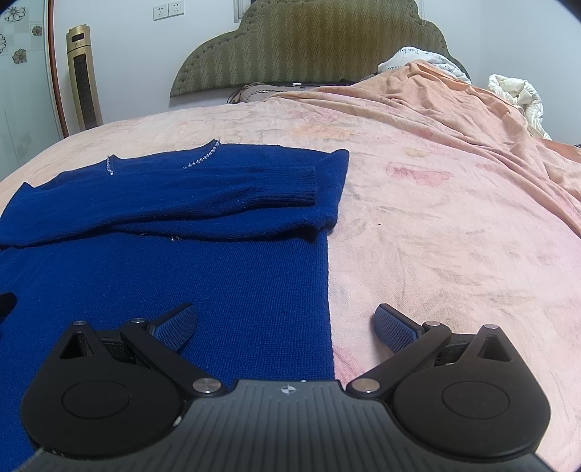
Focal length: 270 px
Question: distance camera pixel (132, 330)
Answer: ~7.8 cm

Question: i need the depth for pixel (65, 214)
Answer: ~21.5 cm

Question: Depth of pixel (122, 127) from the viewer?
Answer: ~56.1 cm

